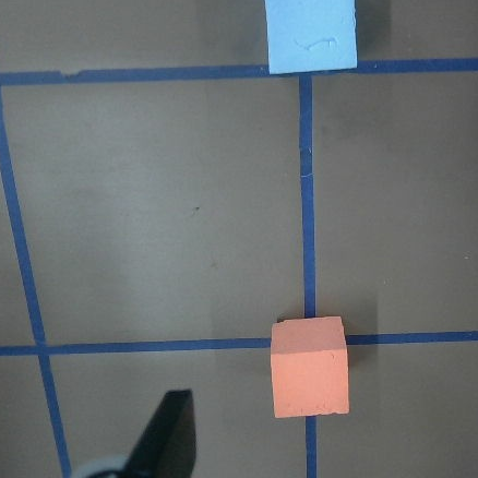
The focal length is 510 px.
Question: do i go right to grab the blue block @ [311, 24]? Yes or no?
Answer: no

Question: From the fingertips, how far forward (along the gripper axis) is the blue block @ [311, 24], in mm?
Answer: 190 millimeters

